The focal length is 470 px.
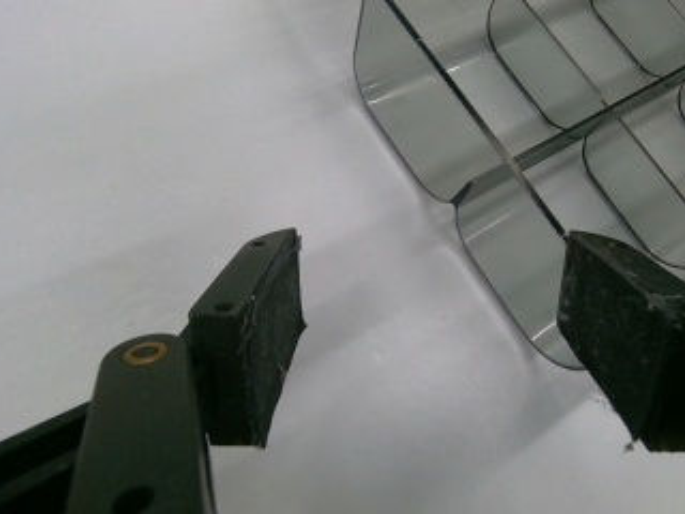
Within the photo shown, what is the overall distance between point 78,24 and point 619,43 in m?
0.21

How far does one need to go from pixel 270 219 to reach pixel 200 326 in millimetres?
79

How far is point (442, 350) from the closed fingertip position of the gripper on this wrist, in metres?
0.04

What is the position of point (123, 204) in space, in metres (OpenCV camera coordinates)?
(-0.064, -0.015, 0.143)

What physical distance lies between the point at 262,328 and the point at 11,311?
0.09 meters

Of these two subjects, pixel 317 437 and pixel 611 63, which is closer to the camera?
pixel 317 437

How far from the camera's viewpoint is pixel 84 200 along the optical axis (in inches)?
5.61

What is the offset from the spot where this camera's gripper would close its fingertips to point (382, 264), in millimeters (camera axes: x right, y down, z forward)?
(-8, 0, 35)

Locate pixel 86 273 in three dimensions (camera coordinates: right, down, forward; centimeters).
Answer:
(-7.1, 0.4, 13.6)

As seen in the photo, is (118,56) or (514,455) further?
(118,56)

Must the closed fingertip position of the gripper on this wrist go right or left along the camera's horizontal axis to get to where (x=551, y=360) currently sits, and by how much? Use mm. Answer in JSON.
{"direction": "right", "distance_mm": 43}

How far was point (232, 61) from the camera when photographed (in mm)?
164

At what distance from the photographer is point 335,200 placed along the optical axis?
0.15 m

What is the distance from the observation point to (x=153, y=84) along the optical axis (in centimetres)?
15.8

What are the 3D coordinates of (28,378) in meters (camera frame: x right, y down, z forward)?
(-0.080, 0.031, 0.126)

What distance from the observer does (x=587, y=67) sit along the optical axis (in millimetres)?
181

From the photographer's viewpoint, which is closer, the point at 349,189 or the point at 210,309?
the point at 210,309

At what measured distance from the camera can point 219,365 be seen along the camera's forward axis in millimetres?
71

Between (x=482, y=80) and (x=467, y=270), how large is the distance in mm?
77

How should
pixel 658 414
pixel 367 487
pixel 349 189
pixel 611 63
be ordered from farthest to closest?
1. pixel 611 63
2. pixel 349 189
3. pixel 367 487
4. pixel 658 414

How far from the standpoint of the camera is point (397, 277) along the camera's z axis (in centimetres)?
14.4

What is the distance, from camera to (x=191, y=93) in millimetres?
158

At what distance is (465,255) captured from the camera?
0.15 m

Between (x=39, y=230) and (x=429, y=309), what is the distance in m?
0.11

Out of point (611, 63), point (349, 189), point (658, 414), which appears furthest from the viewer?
point (611, 63)

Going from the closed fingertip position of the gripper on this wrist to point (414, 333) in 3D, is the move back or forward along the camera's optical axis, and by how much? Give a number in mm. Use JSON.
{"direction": "forward", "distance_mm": 29}

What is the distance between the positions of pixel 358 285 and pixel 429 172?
0.05 meters
